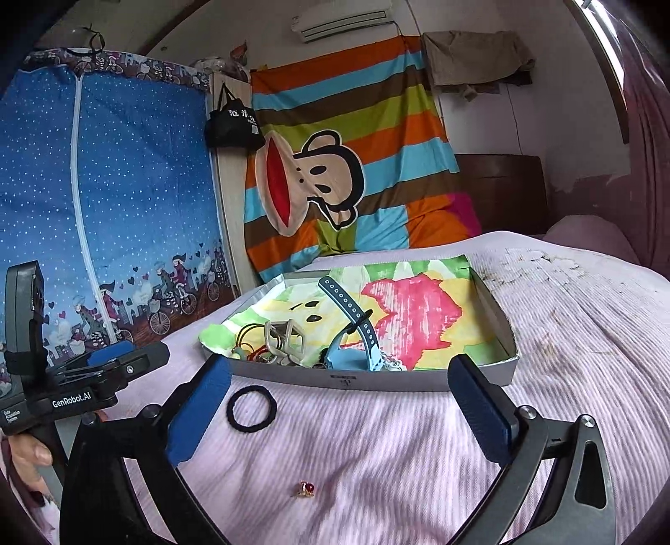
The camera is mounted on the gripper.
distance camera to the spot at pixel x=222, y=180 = 127 cm
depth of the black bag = 107 cm
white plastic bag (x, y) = not in view
